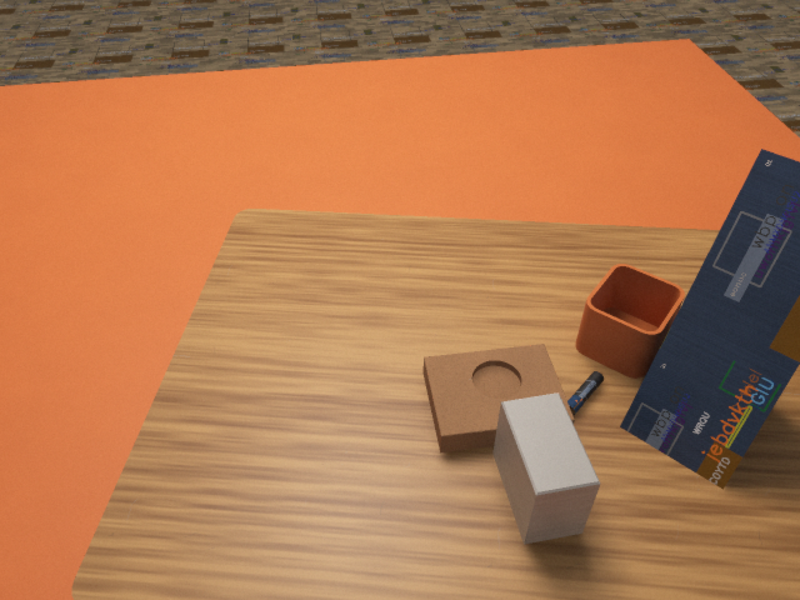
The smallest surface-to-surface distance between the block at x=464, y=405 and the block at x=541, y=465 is 0.2 in.
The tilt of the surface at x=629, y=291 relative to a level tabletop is 90°.
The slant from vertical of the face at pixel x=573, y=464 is 90°.
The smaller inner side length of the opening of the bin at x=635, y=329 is 2.2 in.
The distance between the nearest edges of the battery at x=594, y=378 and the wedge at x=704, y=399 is 1.2 in.
